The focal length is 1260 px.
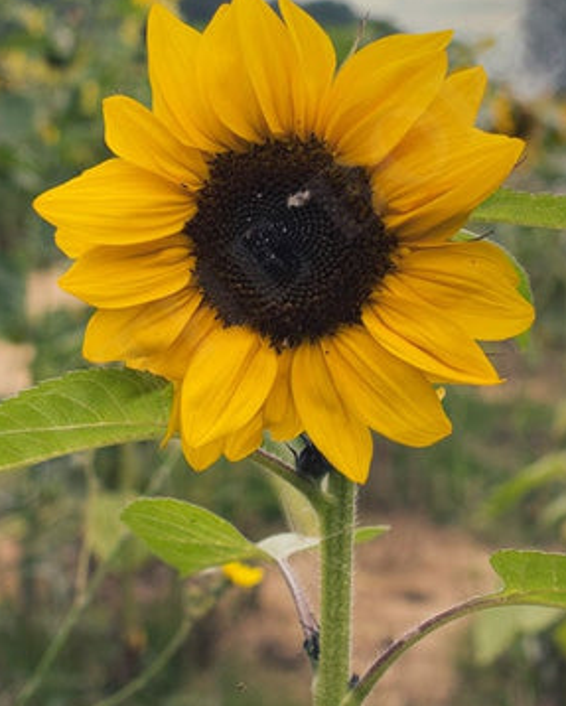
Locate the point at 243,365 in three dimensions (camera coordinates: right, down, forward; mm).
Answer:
(-11, 4, 368)

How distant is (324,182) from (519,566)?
5.0 inches

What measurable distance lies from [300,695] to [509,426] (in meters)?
1.19

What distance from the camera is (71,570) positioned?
184cm

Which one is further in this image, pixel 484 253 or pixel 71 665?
pixel 71 665

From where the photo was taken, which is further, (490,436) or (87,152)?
(490,436)

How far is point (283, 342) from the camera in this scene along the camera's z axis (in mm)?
371

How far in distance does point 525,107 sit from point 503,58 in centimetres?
212

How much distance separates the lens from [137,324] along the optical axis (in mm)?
378

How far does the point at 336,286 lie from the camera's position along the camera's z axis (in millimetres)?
368

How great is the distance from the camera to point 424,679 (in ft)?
5.76

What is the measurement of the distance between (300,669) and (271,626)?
16 centimetres

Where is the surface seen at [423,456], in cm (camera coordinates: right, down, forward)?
(27, 20, 244)

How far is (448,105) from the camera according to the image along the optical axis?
36 cm

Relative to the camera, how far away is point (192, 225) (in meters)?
0.39

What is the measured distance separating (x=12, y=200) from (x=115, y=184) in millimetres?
1677

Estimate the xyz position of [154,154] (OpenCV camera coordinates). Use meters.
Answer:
(-0.04, -0.06, 0.37)

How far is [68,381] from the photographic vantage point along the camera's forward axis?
0.34 meters

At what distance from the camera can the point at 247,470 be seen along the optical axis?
2.03m

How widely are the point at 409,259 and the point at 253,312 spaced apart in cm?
5

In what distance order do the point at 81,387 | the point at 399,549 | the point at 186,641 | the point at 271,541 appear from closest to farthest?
the point at 81,387 < the point at 271,541 < the point at 186,641 < the point at 399,549

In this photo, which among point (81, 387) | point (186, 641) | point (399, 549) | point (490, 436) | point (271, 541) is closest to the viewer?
point (81, 387)

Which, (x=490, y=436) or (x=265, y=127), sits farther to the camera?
(x=490, y=436)
